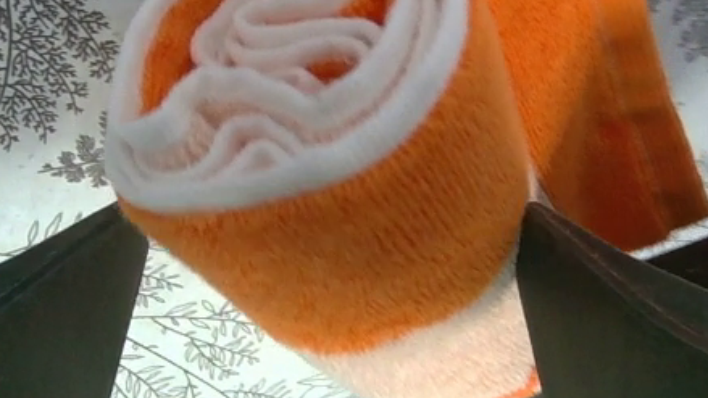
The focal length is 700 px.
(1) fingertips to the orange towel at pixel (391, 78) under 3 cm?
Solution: no
